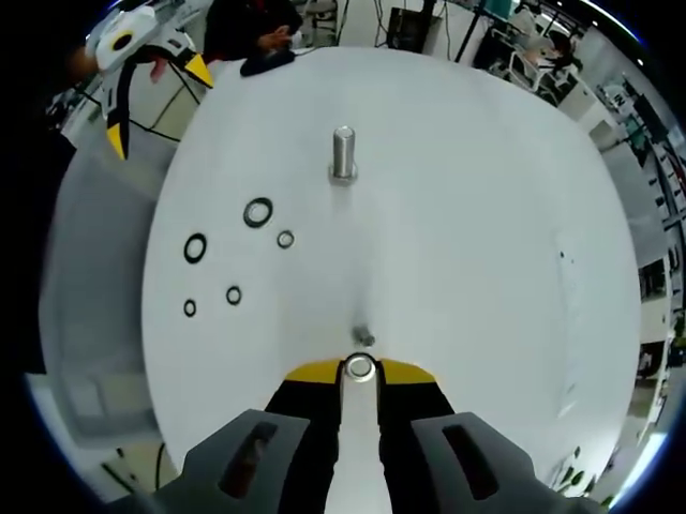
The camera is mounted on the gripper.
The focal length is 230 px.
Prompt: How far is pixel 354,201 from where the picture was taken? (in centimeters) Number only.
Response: 22.9

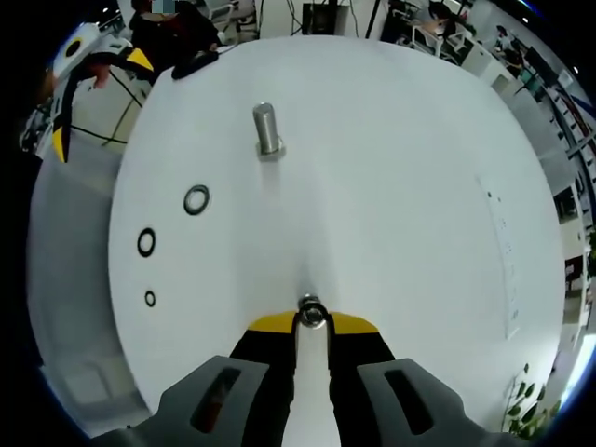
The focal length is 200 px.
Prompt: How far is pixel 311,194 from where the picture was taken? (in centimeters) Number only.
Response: 19.7

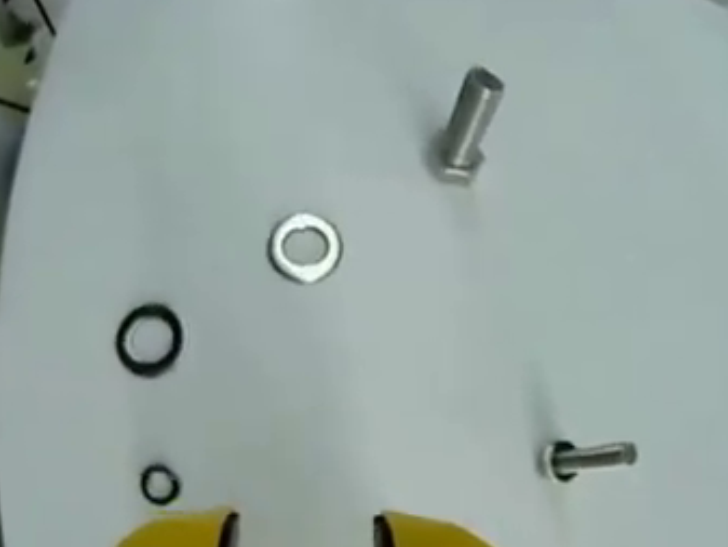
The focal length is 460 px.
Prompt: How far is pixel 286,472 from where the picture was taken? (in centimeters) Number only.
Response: 17.6

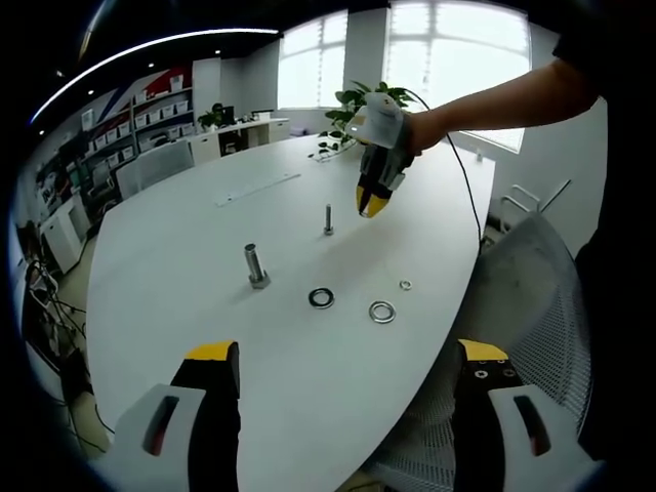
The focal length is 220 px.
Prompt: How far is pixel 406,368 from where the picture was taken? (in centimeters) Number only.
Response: 21.2

